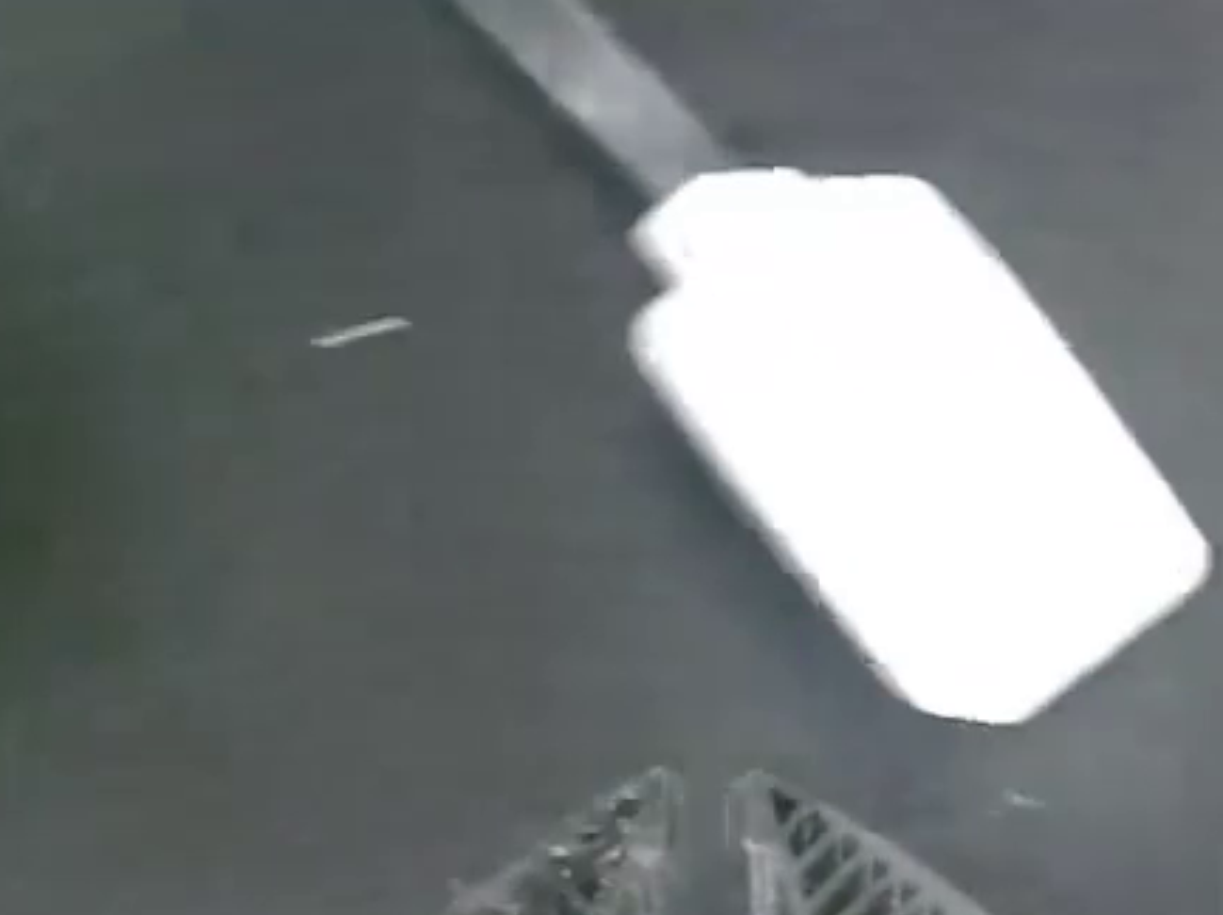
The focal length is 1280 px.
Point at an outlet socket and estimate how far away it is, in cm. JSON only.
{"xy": [919, 439], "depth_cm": 13.3}
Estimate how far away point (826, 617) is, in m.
0.146
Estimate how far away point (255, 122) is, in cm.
13.2
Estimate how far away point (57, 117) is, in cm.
13.0
